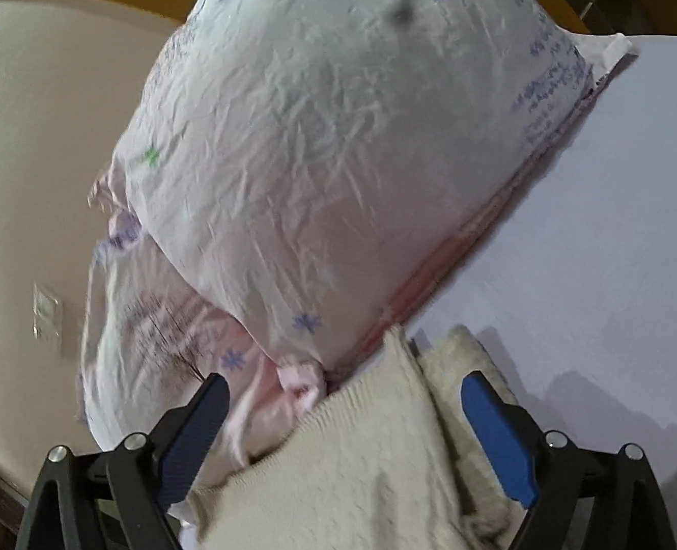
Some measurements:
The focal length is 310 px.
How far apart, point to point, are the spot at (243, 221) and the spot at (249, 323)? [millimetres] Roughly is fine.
Roughly 96 mm in a straight line.
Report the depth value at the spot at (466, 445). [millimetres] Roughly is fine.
The spot at (466, 445) sits about 139 mm away.
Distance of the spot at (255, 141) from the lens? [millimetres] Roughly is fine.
About 193 mm from the camera.
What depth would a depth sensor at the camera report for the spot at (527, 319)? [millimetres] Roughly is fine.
Roughly 155 mm.
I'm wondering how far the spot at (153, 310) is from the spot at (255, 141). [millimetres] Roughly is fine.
It comes to 236 mm.
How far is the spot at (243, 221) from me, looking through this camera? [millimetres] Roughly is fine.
221 mm.
